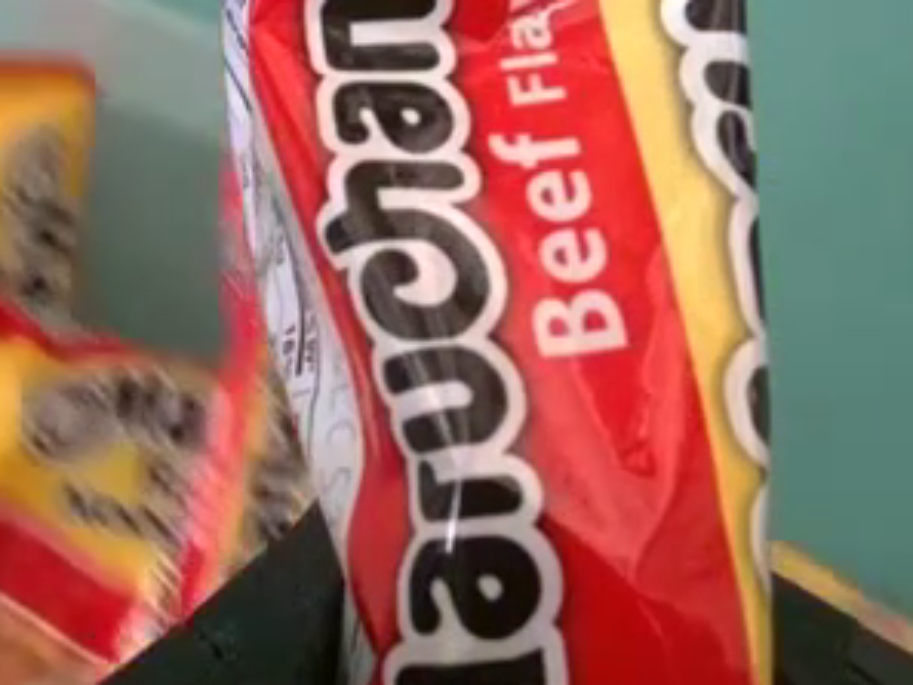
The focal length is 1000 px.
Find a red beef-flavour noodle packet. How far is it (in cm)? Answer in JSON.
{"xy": [514, 327], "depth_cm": 6.8}
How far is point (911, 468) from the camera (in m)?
0.323
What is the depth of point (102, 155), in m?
0.254
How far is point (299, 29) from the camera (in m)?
0.073
